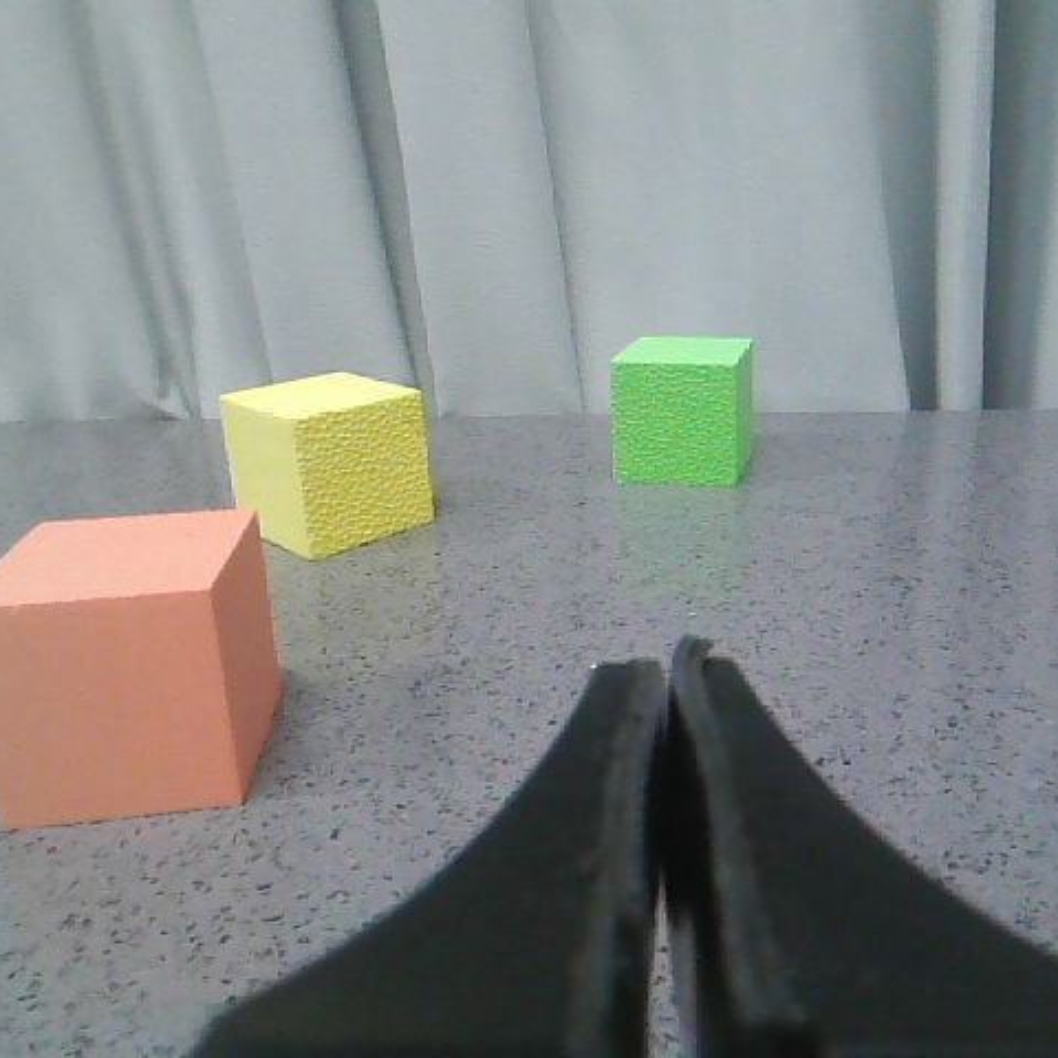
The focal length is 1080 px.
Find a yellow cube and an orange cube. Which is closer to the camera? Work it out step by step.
Yellow cube: pixel (325, 450), depth ≈ 43.8 cm
Orange cube: pixel (115, 644), depth ≈ 26.7 cm
Depths: 26.7 < 43.8
Closer to the camera: orange cube
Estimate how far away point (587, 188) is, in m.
0.626
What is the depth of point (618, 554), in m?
0.444
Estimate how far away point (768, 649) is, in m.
0.361
